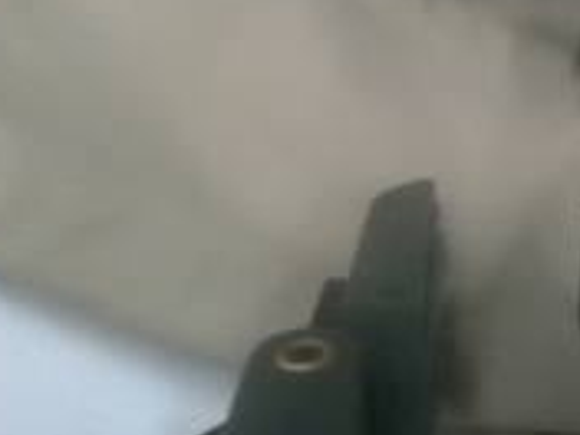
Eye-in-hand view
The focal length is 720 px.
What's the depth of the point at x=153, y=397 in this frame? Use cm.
10 cm
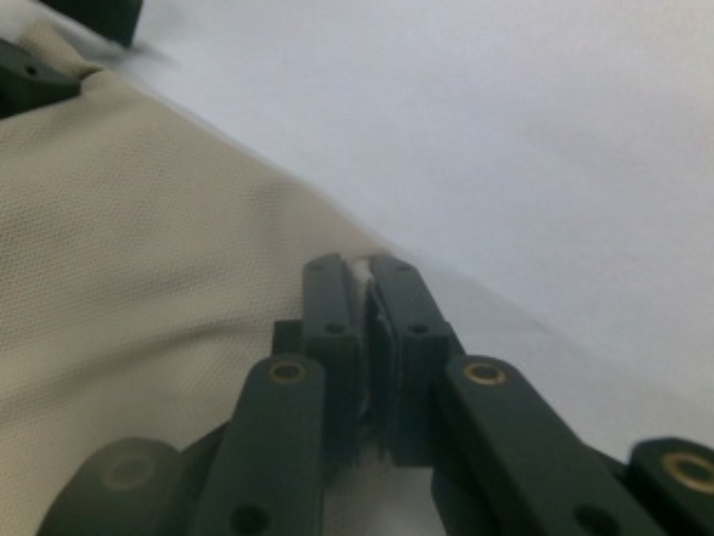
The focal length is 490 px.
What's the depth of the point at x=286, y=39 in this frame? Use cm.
18 cm
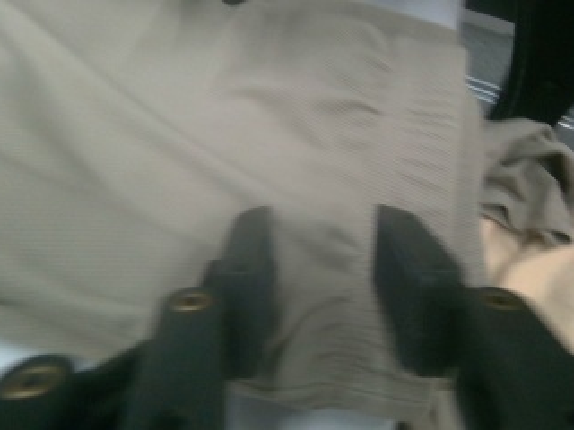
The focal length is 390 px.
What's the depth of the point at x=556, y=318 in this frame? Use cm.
21 cm
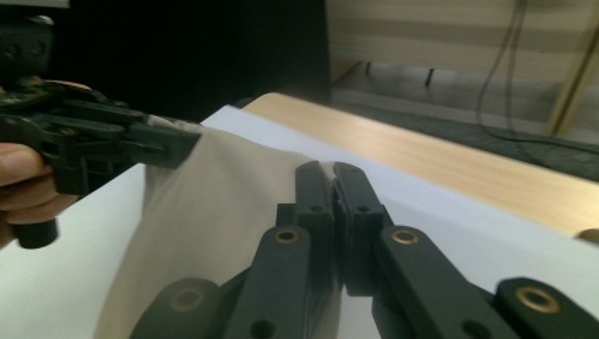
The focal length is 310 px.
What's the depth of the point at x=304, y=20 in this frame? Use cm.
119 cm
